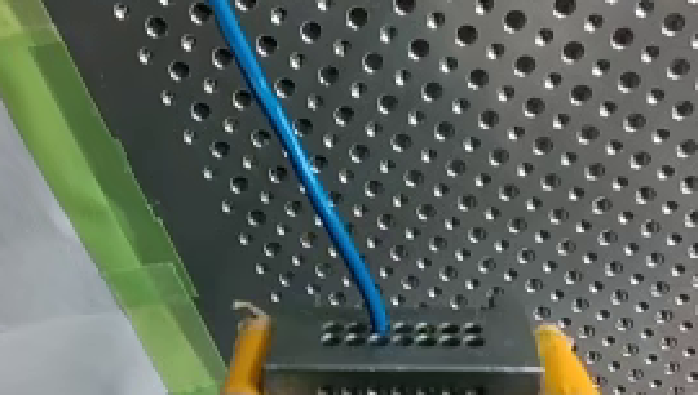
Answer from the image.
The distance between the lens and point (541, 293) is 39.6 cm.
With point (347, 34) set to zero depth, point (19, 210) sits at 6.9 cm.
The straight-line distance between point (34, 298) and point (19, 210) is 5.9 cm.
Between point (487, 184) and point (34, 298), the one that comes first in depth is point (487, 184).
